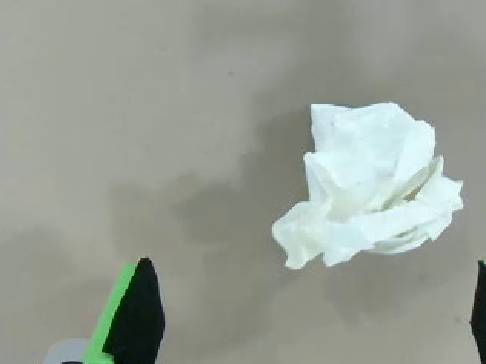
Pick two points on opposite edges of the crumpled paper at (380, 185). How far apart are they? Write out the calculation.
Physical size ≈ 4.8 cm
Opposite edges: (307, 187), (462, 183)
Apparent size = √((462 − 307)² + (187 − 183)²) = 155 px
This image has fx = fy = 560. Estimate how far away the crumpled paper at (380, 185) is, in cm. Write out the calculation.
Distance = focal length × physical size / apparent size = 560 × 4.8 / 155 = 17.3 cm
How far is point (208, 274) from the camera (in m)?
0.203
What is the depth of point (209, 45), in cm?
19.1
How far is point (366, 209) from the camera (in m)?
0.162
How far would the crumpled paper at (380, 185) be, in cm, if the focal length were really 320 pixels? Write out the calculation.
Distance = focal length × physical size / apparent size = 320 × 4.8 / 155 = 9.9 cm
